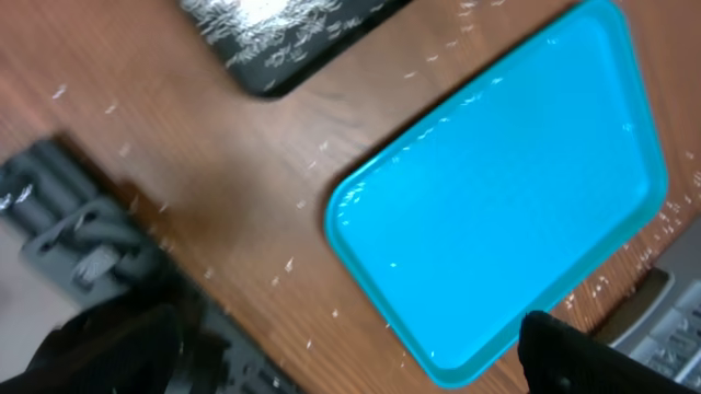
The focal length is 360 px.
**Tell me the distance from the camera to the spot at pixel (217, 59). Reply in plain English.**
Along the camera's viewing axis, the spot at pixel (217, 59) is 0.285m out.

**I want to know how far the spot at pixel (47, 48) is from the camera. Reply in plain English.**
The camera depth at the spot at pixel (47, 48) is 0.249m.

**Which object, the spot at pixel (629, 240) or the spot at pixel (317, 293), has more distance to the camera? Reply in plain English.**
Of the pair the spot at pixel (629, 240) and the spot at pixel (317, 293), the one farther out is the spot at pixel (629, 240).

